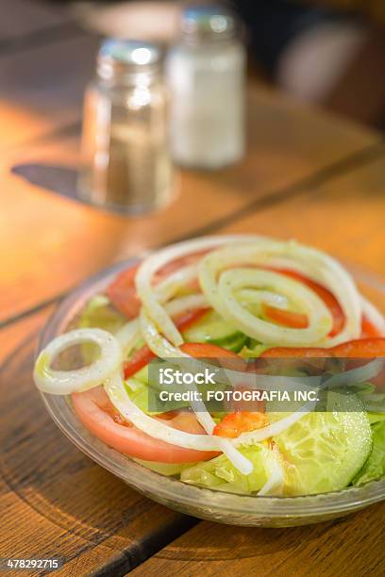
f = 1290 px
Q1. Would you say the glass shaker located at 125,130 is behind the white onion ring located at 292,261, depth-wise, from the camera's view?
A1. Yes.

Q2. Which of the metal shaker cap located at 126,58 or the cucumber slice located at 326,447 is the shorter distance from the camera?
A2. The cucumber slice.

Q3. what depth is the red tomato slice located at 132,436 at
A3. Around 49.9 cm.

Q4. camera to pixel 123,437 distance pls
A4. Around 49.9 cm.

